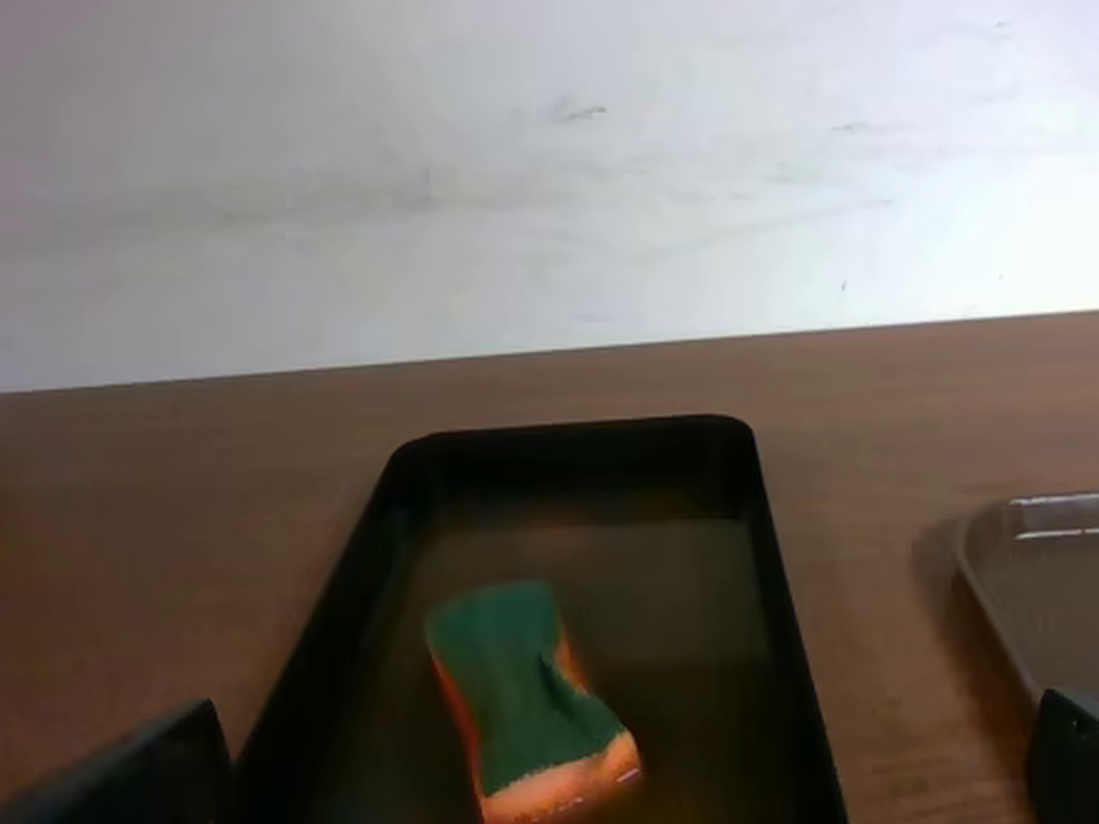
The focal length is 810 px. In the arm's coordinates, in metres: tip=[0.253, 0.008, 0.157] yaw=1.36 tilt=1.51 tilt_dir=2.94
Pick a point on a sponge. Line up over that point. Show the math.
Sponge: at (550, 750)
Going straight down, the gripper lands: below the picture
Error right in the picture ≈ -0.039 m
Error up in the picture ≈ 0.120 m
Picture right, in the arm's axes = (cos(yaw), sin(yaw)) = (cos(1.36), sin(1.36)) = (0.209, 0.978)
Picture up, in the arm's axes = (-sin(yaw), cos(yaw)) = (-0.978, 0.209)
Move = error right · picture right + error up · picture up = -0.039 · (0.209, 0.978) + 0.120 · (-0.978, 0.209) = (-0.126, -0.013) m
Goal = tip + move = (0.253, 0.008) + (-0.126, -0.013) = (0.127, -0.005) m
Distance to move = √((-0.126)² + (-0.013)²) = 0.127 m
Already lined up (within 0.02 m)? 0.127 ≥ 0.02, so no
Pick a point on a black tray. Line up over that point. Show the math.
Black tray: at (618, 510)
Going straight down, the gripper lands: below the picture
Error right in the picture ≈ -0.021 m
Error up in the picture ≈ 0.291 m
Picture right, in the arm's axes = (cos(yaw), sin(yaw)) = (cos(1.36), sin(1.36)) = (0.209, 0.978)
Picture up, in the arm's axes = (-sin(yaw), cos(yaw)) = (-0.978, 0.209)
Move = error right · picture right + error up · picture up = -0.021 · (0.209, 0.978) + 0.291 · (-0.978, 0.209) = (-0.289, 0.040) m
Goal = tip + move = (0.253, 0.008) + (-0.289, 0.040) = (-0.036, 0.048) m
Distance to move = √((-0.289)² + 0.040²) = 0.292 m
Already lined up (within 0.02 m)? 0.292 ≥ 0.02, so no
